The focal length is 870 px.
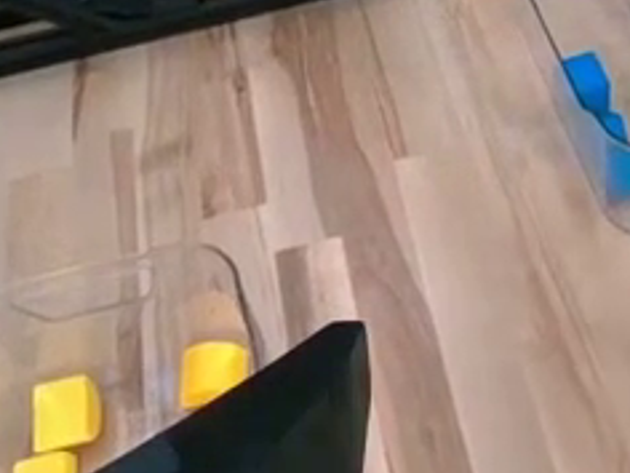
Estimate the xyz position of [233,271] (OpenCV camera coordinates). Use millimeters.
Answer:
(-48, 22, 577)

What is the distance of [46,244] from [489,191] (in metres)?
0.297

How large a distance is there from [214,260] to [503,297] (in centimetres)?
18.9

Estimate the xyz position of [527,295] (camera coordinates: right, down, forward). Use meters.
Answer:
(0.130, 0.036, 0.517)

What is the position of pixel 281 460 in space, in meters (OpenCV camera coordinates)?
(-0.002, 0.019, 0.077)

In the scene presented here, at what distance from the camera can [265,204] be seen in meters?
0.600

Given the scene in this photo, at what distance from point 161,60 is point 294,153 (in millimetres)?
150

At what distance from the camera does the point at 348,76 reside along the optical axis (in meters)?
0.646

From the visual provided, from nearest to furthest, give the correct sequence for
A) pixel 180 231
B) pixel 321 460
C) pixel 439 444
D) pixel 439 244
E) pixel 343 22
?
pixel 321 460, pixel 439 444, pixel 439 244, pixel 180 231, pixel 343 22

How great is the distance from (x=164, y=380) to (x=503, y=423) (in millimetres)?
204

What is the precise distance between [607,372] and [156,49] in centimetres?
42.6

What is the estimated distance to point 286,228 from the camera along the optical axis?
0.585 metres

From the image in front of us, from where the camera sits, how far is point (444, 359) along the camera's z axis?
1.671ft

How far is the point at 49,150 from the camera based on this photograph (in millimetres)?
669

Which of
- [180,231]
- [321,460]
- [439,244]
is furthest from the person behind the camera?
[180,231]

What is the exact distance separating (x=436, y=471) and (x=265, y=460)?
16.67 inches

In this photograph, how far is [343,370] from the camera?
9.3 cm

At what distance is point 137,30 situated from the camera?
70.0 centimetres

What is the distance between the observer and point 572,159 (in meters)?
0.561

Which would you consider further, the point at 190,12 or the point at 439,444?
the point at 190,12

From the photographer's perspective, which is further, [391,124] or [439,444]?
[391,124]

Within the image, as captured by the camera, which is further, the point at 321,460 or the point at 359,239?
the point at 359,239

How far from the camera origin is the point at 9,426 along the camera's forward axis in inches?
21.92
